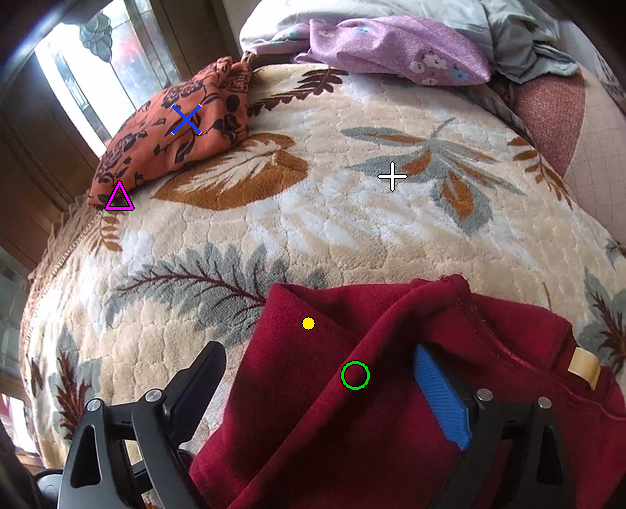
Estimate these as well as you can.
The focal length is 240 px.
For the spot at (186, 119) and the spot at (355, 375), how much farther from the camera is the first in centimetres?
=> 10.2
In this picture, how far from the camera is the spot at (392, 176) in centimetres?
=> 17.3
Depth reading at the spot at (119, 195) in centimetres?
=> 22.6
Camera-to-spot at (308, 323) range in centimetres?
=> 10.5
